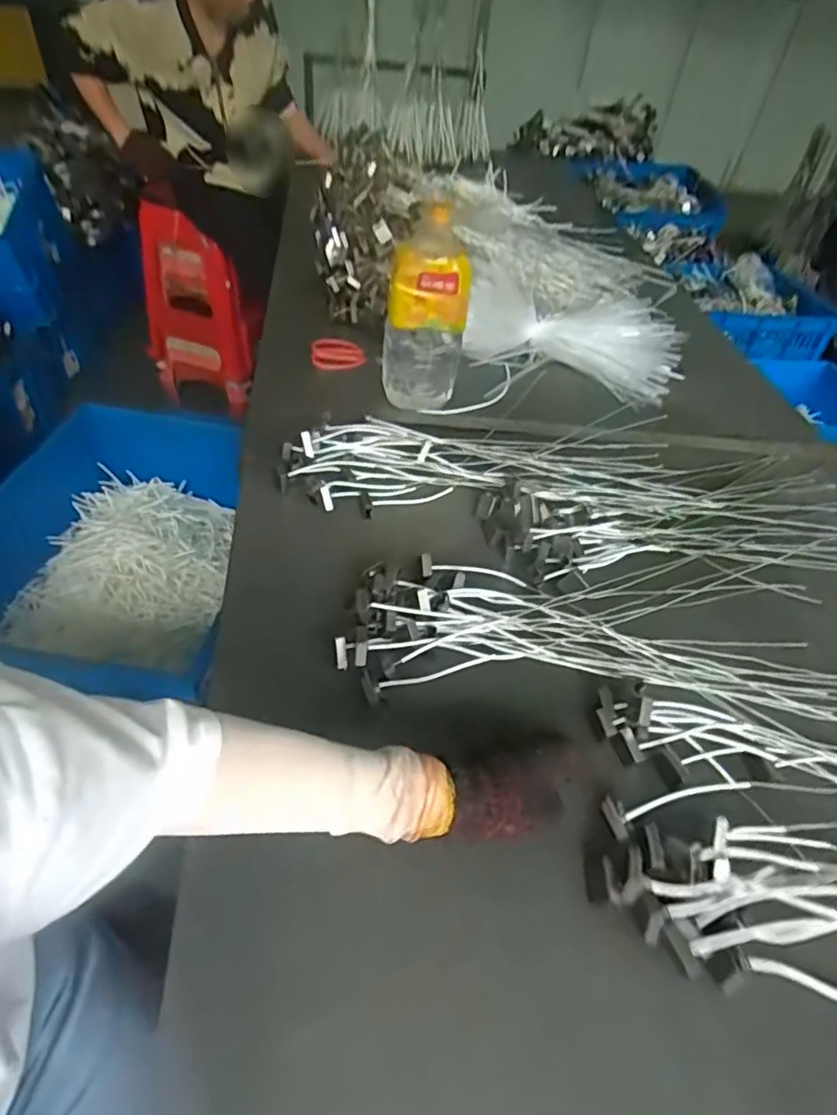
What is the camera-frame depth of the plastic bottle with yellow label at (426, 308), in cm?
91.4
